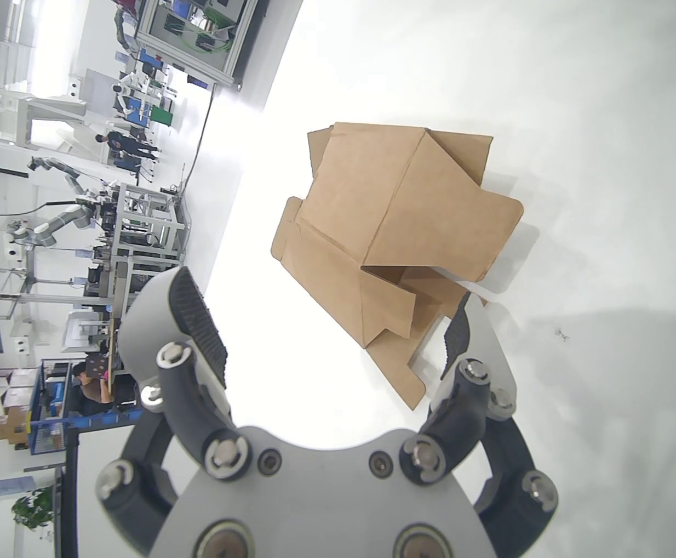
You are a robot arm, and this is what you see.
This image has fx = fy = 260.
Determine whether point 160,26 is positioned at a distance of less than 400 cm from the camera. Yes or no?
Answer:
Yes.
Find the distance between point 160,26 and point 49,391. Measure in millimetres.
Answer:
5545 mm.
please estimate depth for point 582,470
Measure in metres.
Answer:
0.110 m.
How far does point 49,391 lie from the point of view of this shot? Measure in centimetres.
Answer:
378.6 cm.
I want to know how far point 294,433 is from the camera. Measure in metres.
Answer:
0.277 m.
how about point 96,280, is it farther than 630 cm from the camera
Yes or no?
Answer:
No.
